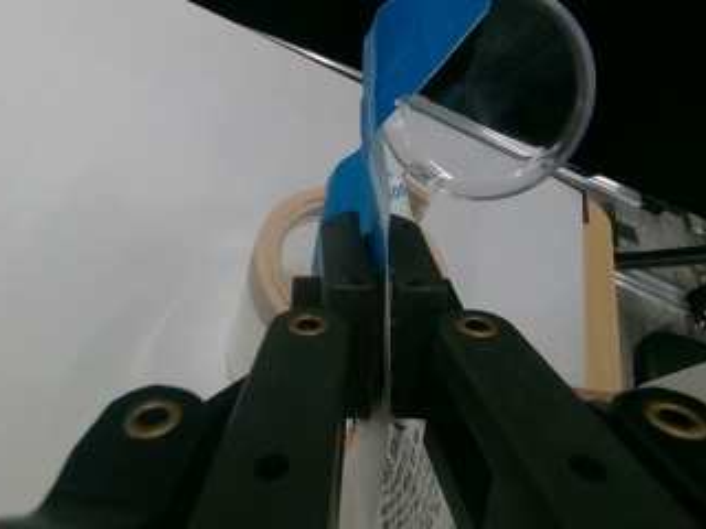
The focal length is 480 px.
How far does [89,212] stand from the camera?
0.263 meters

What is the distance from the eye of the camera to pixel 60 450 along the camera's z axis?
199 mm

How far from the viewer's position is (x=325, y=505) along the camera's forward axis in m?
0.047

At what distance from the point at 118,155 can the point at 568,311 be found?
32.3cm

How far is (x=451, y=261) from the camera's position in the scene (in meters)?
0.336

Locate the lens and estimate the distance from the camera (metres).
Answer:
(517, 100), 0.187 metres

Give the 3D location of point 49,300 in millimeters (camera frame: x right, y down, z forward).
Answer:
(-152, 18, 230)

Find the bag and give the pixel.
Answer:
[362, 192]

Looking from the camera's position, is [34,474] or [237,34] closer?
[34,474]

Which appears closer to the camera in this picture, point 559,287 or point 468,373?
point 468,373

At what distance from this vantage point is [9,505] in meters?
0.184

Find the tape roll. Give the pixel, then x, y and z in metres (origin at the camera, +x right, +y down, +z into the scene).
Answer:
(276, 245), at (-0.029, -0.007, 0.180)

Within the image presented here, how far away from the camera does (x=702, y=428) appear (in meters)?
0.061

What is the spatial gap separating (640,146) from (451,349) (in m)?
1.342

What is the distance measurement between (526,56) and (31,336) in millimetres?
247

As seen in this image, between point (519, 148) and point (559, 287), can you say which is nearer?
point (519, 148)

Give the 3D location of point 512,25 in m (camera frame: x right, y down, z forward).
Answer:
(0.057, -0.086, 0.173)

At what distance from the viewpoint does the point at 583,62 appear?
163mm

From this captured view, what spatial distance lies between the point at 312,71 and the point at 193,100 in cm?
11.3

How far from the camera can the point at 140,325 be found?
0.239m
